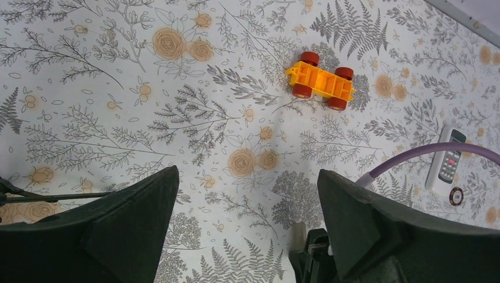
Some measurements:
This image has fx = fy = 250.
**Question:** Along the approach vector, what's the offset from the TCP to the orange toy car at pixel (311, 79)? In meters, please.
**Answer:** 0.222 meters ahead.

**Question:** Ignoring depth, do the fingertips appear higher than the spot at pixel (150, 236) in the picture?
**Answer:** Yes.

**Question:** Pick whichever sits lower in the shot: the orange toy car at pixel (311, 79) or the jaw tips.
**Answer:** The jaw tips are lower in the shot.

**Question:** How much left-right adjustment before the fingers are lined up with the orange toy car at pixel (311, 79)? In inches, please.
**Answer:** Roughly 3.5 inches to the right.

